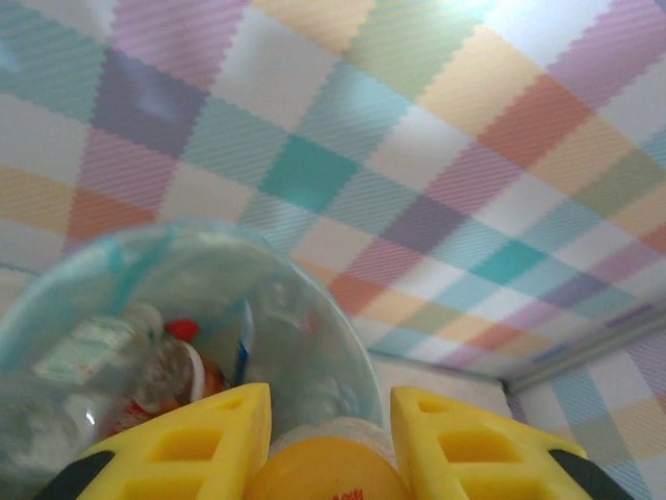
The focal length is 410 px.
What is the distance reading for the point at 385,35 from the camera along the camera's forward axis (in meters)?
0.348

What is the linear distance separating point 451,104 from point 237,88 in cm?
20.7

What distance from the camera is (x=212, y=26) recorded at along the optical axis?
0.331m

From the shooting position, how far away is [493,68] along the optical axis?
37.8 centimetres

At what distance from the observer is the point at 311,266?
0.584 m

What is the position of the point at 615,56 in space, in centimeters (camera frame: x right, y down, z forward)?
(27.0, -18.2, 37.8)

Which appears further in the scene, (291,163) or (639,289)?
(639,289)

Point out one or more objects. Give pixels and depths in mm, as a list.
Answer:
- red cap (182, 329): 375 mm

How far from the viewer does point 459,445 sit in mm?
71

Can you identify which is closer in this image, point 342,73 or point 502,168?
point 342,73

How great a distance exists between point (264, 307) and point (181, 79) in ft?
0.711

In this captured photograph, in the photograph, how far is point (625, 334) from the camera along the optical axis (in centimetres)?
78.6

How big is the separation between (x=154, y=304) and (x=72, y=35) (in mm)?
234

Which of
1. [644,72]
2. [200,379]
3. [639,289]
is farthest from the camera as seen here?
[639,289]

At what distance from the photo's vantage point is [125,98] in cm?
37.2

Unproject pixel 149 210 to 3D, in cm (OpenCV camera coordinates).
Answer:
(-20.9, -4.7, 47.9)

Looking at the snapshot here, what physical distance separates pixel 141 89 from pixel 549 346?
87.9 cm

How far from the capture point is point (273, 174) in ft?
1.489
